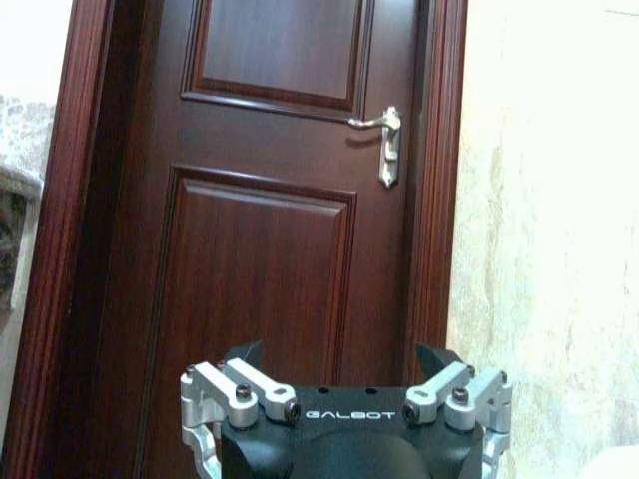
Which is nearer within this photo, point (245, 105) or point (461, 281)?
point (461, 281)

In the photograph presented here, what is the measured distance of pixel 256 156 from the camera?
756mm

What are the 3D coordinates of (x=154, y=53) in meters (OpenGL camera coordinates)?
(-0.406, 0.344, -0.773)

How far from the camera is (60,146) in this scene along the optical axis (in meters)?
0.645

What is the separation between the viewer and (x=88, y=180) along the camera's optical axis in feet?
2.156

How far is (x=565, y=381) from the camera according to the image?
0.621 meters

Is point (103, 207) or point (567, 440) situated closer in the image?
point (567, 440)

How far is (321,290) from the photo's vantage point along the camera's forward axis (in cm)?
73.6

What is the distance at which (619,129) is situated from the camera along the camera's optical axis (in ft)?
2.176

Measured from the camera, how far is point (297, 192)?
750mm

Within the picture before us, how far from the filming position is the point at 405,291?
0.663 meters

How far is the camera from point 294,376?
2.361ft

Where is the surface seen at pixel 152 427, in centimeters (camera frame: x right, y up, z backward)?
(-38.0, -30.2, -71.7)

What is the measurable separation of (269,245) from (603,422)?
708 millimetres

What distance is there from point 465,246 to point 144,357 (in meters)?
0.710

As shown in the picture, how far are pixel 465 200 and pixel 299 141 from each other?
37.6 centimetres

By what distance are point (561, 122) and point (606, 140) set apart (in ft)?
0.305

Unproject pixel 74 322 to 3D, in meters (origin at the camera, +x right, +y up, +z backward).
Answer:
(-0.505, -0.117, -0.654)

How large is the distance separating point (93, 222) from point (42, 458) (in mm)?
349

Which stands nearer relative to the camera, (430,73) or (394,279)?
(430,73)

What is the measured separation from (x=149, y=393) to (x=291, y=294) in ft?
1.158
